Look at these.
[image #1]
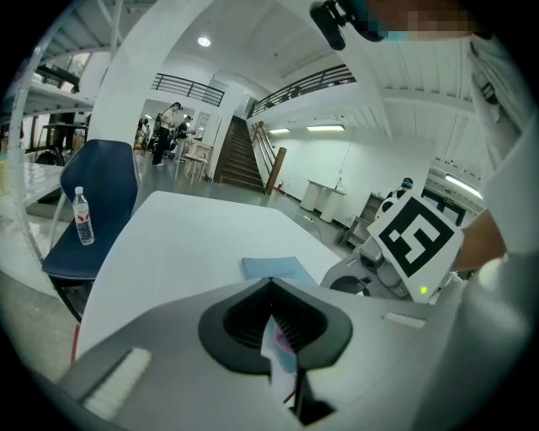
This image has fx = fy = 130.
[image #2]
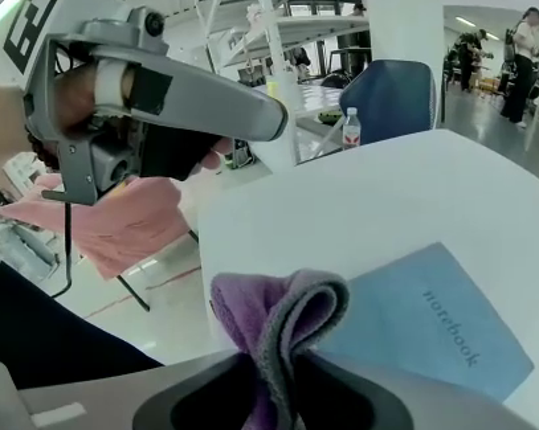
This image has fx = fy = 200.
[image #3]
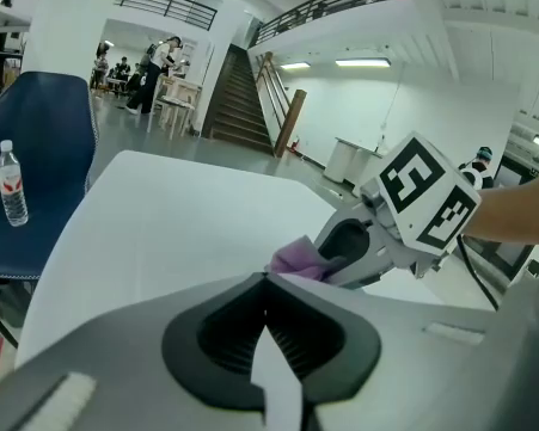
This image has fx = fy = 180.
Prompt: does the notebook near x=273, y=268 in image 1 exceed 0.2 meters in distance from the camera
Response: Yes.

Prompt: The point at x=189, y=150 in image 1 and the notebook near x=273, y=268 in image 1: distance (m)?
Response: 3.00 meters.

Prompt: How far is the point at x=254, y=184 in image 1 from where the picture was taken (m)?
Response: 3.04 meters.

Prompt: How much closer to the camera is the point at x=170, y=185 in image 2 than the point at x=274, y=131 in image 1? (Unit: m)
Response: 3.10 meters.

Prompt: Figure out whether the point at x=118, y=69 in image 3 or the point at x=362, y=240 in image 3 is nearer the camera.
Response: The point at x=362, y=240 in image 3.

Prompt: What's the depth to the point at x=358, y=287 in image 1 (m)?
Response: 0.13 meters.

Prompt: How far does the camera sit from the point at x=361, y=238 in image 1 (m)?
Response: 2.17 meters.

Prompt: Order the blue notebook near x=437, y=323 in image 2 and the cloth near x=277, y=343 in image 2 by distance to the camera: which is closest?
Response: The cloth.

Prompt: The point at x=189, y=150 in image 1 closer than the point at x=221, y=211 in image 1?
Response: No.

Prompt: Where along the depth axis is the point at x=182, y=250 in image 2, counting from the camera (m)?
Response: 1.26 meters.

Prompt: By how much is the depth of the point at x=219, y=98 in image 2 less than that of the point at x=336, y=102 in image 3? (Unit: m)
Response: 2.92 meters.

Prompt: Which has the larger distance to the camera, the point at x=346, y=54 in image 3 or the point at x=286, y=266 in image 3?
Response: The point at x=346, y=54 in image 3.

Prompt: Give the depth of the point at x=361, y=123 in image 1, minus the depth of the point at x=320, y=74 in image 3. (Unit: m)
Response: -1.04 meters.

